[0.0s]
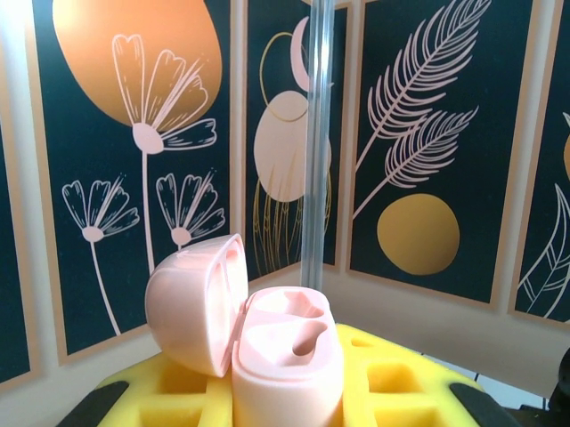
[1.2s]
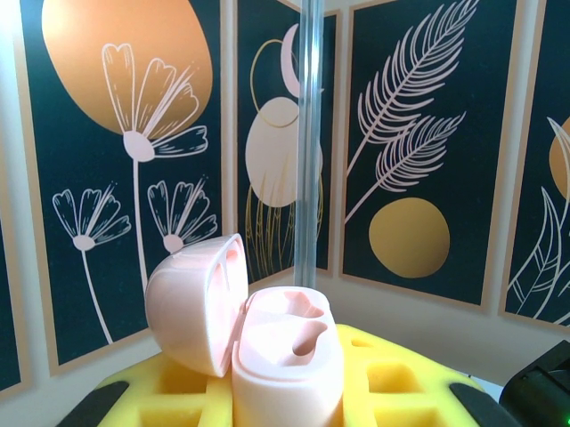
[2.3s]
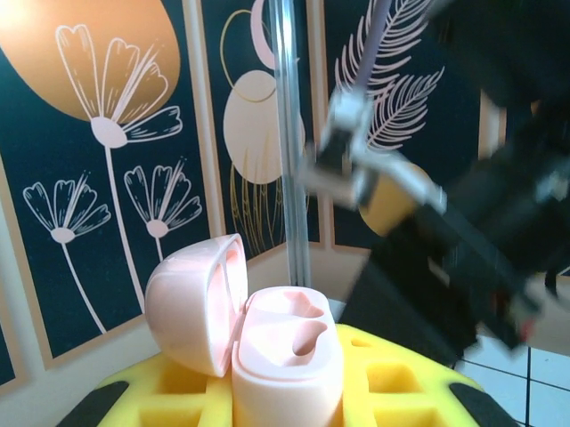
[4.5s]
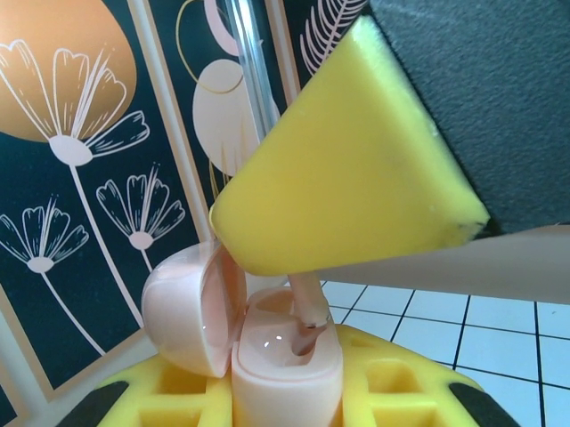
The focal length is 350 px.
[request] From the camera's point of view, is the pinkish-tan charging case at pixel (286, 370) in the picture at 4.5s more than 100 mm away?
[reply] No.
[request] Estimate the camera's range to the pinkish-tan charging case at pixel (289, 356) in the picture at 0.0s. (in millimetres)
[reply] 67 mm.
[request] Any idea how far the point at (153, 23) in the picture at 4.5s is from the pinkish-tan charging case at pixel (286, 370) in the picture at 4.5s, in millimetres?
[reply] 691 mm.
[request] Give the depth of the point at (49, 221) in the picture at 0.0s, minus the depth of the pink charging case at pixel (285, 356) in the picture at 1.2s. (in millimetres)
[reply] 372 mm.
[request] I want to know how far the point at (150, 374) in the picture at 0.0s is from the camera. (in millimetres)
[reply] 67 mm.
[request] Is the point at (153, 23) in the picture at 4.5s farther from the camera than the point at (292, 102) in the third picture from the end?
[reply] No.
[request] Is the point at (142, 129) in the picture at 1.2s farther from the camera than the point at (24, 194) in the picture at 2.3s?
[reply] Yes.
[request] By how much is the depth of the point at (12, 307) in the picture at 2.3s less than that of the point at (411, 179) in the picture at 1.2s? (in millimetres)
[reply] 314 mm.
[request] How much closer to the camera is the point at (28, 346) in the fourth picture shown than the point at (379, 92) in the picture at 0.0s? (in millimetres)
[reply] 323 mm.
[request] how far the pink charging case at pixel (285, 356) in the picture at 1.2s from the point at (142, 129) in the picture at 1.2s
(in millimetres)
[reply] 537 mm.
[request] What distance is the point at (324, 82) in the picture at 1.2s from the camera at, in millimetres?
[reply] 836 mm.
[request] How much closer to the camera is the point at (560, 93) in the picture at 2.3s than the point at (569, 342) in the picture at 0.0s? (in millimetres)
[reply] 485 mm.
